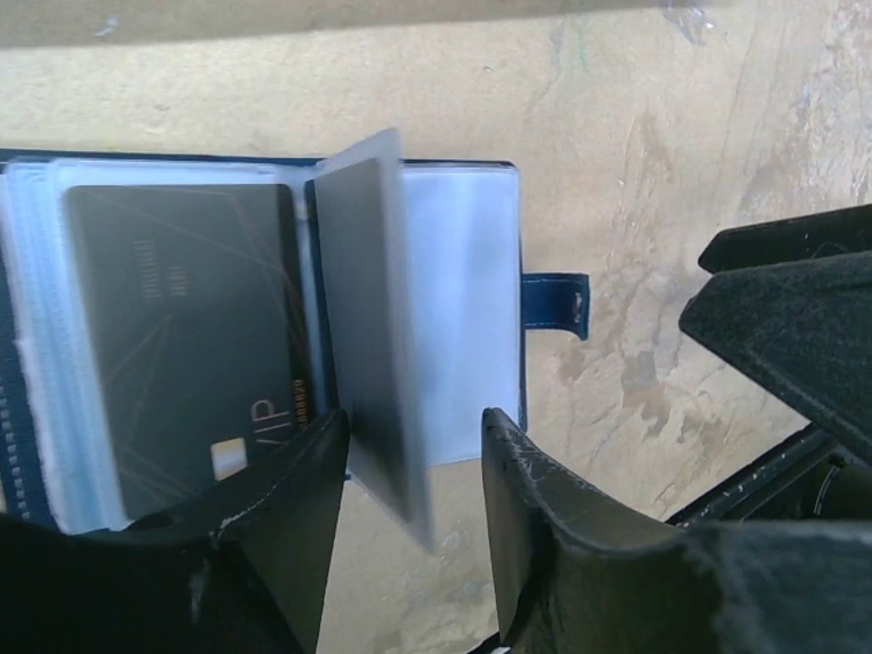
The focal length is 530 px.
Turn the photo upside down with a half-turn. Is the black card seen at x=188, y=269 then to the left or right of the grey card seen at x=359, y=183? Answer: right
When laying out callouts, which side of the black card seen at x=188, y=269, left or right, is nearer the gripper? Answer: right
